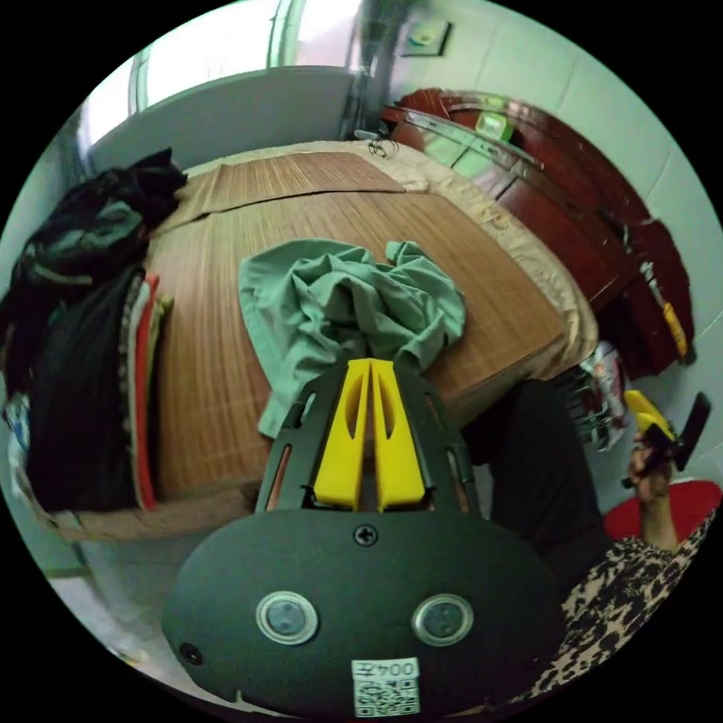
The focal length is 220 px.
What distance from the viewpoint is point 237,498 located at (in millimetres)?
262

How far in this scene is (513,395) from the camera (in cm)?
42.7

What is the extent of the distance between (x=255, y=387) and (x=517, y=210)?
120.8cm

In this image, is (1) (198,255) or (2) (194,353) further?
(1) (198,255)

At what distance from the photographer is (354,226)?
0.555 metres

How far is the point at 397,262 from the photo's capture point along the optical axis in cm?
44.9

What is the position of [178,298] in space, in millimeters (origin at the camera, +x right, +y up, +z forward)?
(-418, 144, 379)

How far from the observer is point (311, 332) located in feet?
1.105

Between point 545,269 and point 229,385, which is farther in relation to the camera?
point 545,269

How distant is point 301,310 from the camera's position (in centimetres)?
38.7

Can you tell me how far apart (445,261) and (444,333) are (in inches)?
11.63

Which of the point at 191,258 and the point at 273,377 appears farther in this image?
the point at 191,258

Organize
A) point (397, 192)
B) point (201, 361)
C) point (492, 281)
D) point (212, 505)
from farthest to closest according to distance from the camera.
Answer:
point (397, 192) → point (492, 281) → point (201, 361) → point (212, 505)

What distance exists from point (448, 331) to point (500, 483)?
0.352 meters

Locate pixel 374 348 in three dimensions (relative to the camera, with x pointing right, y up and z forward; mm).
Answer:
(21, 22, 367)

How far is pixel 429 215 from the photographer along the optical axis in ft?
2.235

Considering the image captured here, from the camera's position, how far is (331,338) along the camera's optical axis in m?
0.350

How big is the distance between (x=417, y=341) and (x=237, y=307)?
1.159 ft

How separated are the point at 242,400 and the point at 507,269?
2.757ft

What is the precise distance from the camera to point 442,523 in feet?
0.153

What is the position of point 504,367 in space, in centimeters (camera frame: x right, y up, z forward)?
(31.1, -1.1, 40.9)

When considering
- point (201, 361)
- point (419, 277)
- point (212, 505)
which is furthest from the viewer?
point (419, 277)

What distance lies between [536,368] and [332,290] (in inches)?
22.61
